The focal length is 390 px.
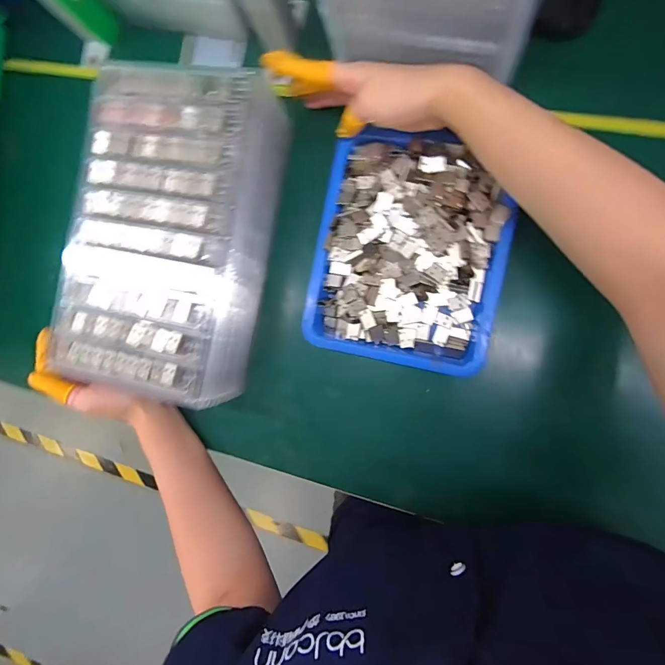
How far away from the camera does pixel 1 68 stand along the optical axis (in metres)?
0.491

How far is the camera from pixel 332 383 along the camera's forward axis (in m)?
0.406

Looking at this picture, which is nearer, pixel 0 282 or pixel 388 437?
pixel 388 437

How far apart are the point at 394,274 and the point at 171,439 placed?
281mm

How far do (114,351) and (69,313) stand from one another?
0.200 feet

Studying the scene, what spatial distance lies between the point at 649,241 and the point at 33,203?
700 mm

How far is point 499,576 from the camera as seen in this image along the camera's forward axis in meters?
0.237

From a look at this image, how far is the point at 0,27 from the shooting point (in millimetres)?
481

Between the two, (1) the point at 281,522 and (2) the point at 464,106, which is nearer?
(2) the point at 464,106

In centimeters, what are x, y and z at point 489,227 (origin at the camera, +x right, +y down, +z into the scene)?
(14.0, -9.3, 35.0)

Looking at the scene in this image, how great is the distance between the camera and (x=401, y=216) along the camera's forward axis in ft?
1.188

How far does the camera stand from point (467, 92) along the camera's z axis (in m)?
0.291

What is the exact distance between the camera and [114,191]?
36.3cm

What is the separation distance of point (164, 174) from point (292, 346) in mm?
199

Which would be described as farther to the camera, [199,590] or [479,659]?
[199,590]

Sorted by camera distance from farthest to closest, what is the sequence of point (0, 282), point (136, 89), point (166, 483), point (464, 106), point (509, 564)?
point (0, 282), point (166, 483), point (136, 89), point (464, 106), point (509, 564)

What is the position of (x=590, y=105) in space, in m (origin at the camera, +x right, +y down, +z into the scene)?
(0.330, -0.290, 0.503)

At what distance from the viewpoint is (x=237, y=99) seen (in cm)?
34.2

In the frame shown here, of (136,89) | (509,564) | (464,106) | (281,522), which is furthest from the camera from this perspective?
(281,522)

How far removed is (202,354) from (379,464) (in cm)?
20.2

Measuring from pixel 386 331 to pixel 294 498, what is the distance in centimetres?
96.9

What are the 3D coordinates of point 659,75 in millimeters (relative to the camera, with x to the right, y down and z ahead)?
(350, -275, 421)

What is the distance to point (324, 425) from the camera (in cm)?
40.6
